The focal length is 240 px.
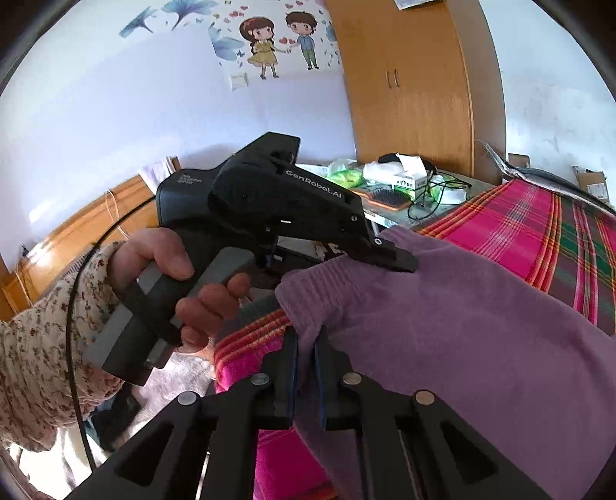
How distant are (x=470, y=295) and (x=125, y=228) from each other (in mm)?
1166

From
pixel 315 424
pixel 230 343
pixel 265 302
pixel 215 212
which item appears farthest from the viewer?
pixel 265 302

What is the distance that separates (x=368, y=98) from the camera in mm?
1043

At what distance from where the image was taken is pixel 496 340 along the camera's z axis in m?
0.112

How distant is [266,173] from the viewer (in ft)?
0.350

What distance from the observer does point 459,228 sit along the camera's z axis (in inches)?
9.79

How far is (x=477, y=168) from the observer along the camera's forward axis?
777mm

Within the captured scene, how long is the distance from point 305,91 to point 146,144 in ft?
3.010

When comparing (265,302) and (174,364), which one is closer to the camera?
(265,302)

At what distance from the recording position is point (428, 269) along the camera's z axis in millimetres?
146

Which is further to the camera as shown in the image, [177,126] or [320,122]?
[320,122]

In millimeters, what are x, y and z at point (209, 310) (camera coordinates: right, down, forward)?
(-51, 21, 119)

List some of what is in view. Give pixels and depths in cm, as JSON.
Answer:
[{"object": "hairbrush", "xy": [389, 198], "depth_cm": 64.0}, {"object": "side table", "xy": [457, 210], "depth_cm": 28.8}, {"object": "wooden wardrobe", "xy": [412, 85], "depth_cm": 76.6}]

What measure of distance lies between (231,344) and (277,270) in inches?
2.87

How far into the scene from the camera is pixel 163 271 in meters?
0.112

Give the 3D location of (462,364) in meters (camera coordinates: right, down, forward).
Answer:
(0.091, 0.055, 0.108)

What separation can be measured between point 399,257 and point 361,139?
1433 millimetres

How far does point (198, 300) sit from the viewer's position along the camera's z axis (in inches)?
4.49
